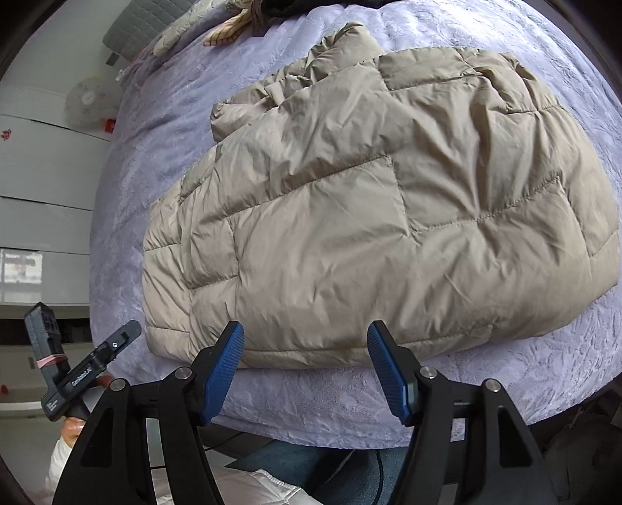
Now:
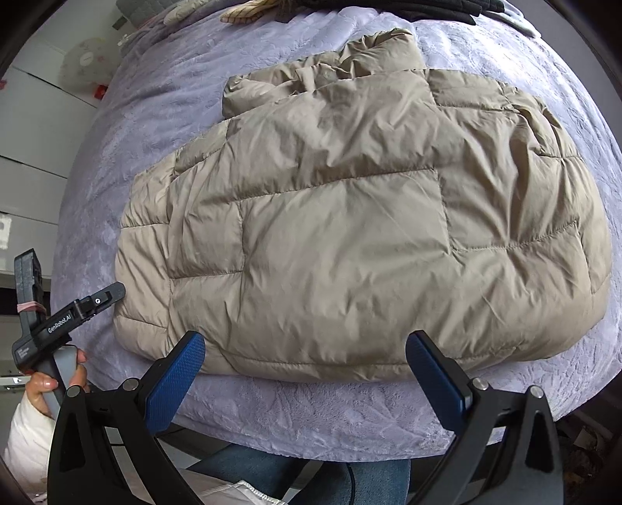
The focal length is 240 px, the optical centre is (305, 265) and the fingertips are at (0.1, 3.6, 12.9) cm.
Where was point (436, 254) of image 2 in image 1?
[394, 238]
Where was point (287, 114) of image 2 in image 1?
[255, 134]
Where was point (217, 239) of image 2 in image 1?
[216, 251]
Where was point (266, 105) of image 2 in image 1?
[242, 128]
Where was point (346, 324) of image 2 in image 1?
[315, 311]
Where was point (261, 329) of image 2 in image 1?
[251, 322]
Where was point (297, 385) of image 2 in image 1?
[299, 372]
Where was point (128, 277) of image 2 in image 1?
[154, 292]
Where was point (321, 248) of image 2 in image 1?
[289, 248]
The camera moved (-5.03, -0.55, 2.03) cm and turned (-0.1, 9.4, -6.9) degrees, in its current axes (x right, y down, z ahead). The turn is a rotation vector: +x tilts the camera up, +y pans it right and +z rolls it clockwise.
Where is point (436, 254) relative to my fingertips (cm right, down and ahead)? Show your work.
Same point in image 1: (394, 238)
Lens distortion: too large to triangulate
Depth ≈ 13.5 cm
Right of the camera ≈ 8.3 cm
Down from the camera ≈ -0.7 cm
From the fingertips = (right, down, depth) − fingertips = (8.3, -0.7, 13.5) − (0.1, 3.6, 12.9) = (8.2, -4.3, 0.6) cm
Between the fingers? no
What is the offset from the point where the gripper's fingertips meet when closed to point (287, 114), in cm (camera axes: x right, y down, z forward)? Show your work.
Same point in image 1: (255, 134)
Lens distortion: significant, but it mostly cancels in the depth
Without the rotation = (255, 134) rotated by (0.1, -9.4, 6.9) degrees = (229, 120)
Shift in x = 229 − 287 = -58 px
Pixels from centre = 229 − 305 = -76 px
Depth = (focal length × move right − pixels from centre × move ahead) / shift = (240 × (-5.03) − (-76) × 2.03) / (-58) = (-1207.2 − (-154.28)) / (-58) = -1052.92 / (-58) = 18.2 cm
Right of the camera ≈ -1.6 cm
Down from the camera ≈ -13.4 cm
From the fingertips = (right, down, depth) − fingertips = (-1.6, -13.4, 18.2) − (0.1, 3.6, 12.9) = (-1.7, -17.0, 5.3) cm
Between the fingers? no
